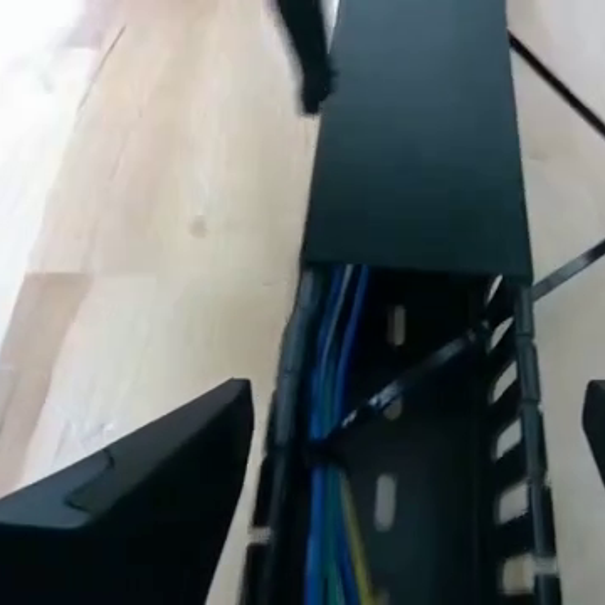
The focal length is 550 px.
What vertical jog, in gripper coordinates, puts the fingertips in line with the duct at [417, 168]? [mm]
up 43 mm
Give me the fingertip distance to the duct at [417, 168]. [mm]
52 mm
